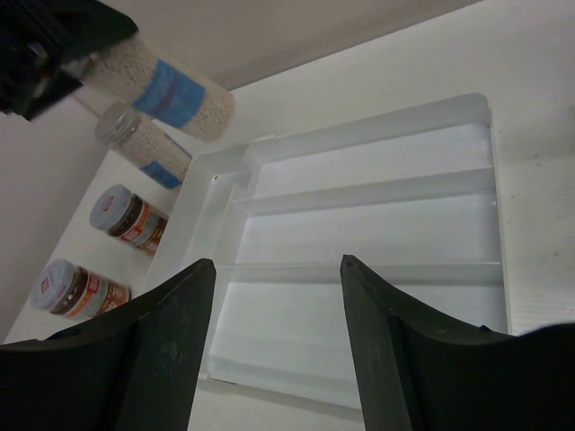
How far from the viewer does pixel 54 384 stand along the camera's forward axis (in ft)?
0.168

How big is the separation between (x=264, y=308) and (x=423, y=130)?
9.36 inches

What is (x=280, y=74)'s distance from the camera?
0.552m

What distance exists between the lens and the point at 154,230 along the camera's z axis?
0.453 metres

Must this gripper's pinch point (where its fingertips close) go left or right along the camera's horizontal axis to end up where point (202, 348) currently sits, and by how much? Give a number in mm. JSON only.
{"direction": "left", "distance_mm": 26}

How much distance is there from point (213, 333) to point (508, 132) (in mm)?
338

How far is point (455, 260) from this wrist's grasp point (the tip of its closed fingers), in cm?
18.8

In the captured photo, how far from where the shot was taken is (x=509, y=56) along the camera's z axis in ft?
1.149

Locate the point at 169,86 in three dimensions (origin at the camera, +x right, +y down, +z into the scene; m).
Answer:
(-0.102, -0.113, 0.301)

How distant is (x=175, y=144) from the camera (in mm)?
464

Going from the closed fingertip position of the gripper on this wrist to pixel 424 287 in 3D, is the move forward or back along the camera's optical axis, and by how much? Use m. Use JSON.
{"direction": "forward", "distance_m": 0.130}

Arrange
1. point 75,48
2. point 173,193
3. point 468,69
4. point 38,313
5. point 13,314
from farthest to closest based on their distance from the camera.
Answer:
1. point 13,314
2. point 38,313
3. point 173,193
4. point 468,69
5. point 75,48

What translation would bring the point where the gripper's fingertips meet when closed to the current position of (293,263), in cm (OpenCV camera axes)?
(0.9, 2.5, 20.3)

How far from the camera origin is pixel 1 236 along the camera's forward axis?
2.132ft

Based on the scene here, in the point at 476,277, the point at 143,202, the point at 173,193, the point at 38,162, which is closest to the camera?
the point at 476,277

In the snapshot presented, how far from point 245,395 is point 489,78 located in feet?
1.260

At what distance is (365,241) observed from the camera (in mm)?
328

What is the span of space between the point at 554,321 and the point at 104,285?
1.499 feet

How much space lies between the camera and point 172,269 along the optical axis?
432 mm

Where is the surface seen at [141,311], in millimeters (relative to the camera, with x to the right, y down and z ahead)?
(-37, 23, 88)

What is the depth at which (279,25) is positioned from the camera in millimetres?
523

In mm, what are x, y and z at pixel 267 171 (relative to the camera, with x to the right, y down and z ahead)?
(-27, -59, 444)

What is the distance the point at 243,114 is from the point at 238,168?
4.92 inches

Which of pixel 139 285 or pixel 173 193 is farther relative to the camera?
pixel 173 193

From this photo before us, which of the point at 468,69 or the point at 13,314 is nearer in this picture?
the point at 468,69

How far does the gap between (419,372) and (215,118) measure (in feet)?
1.038

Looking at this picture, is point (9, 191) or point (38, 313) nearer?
point (38, 313)
